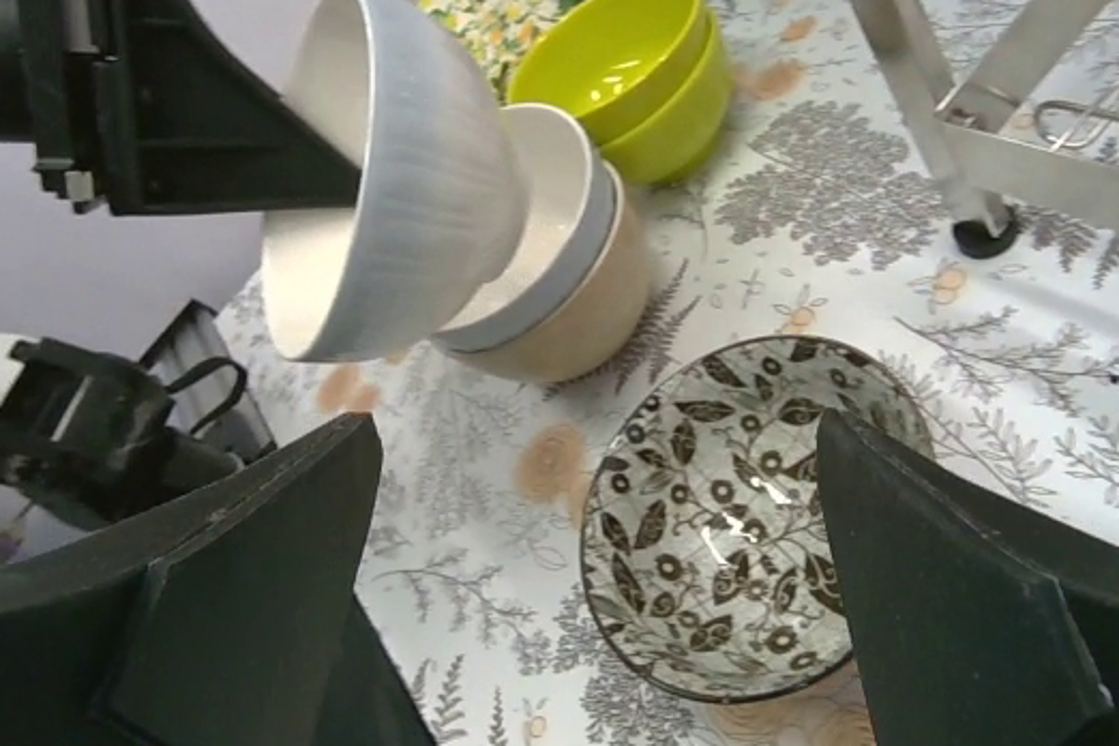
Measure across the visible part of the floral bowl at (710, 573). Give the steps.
Actual size ~ 11.6 cm
Edges: (671, 692), (814, 338)
Size in pixels = sqrt((814 - 671)**2 + (692 - 338)**2) = 382 px
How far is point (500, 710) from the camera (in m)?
0.331
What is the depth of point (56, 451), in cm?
43.0
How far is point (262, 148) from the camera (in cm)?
28.9
